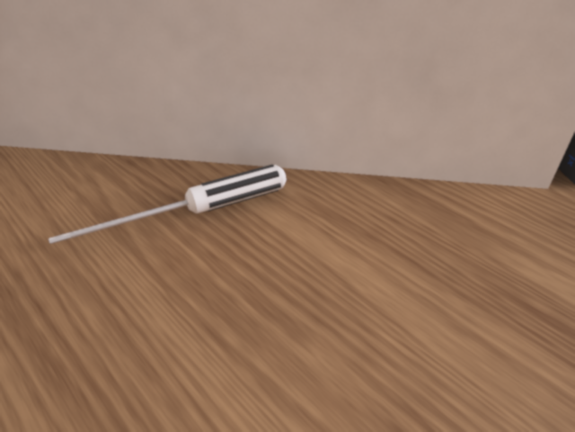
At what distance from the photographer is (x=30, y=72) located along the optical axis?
271 mm

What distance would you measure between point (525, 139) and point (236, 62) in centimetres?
16.8

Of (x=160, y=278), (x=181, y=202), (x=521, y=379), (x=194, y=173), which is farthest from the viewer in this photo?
(x=194, y=173)

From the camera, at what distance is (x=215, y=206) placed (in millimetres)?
249

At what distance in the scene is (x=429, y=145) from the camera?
265 mm

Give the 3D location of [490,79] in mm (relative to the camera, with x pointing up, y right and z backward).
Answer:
(72, 107, -236)

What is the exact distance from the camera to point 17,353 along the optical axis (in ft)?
0.603

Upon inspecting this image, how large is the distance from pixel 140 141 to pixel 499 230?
22.3 centimetres

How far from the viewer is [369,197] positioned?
10.43 inches

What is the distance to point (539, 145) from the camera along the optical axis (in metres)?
0.255

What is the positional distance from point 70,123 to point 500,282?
10.63 inches

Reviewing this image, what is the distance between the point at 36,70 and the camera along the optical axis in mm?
269

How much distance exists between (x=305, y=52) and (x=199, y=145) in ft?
0.299

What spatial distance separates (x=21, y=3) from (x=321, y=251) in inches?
8.31

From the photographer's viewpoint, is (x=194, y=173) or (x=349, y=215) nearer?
(x=349, y=215)

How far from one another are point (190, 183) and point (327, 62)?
108 mm

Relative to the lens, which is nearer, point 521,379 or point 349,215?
point 521,379

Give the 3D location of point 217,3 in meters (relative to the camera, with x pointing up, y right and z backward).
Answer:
(0.109, -0.036, -0.230)

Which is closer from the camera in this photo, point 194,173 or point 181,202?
point 181,202

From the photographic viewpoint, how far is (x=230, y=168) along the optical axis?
0.288 metres

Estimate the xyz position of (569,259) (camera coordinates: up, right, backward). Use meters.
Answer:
(-0.022, 0.142, -0.226)

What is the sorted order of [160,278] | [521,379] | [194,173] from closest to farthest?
[521,379] < [160,278] < [194,173]

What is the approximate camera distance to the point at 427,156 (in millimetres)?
269
